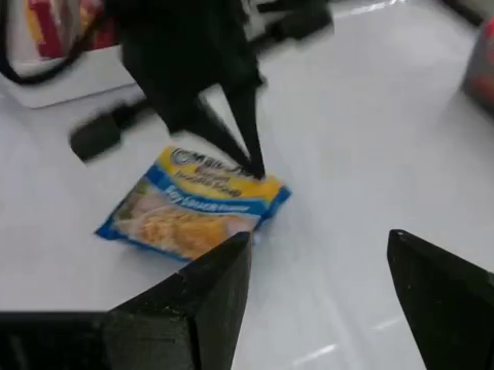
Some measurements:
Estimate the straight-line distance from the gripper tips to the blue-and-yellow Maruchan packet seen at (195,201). about 204 millimetres
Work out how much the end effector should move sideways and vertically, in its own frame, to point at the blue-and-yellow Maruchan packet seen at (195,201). 92 millimetres to the left, 60 millimetres down
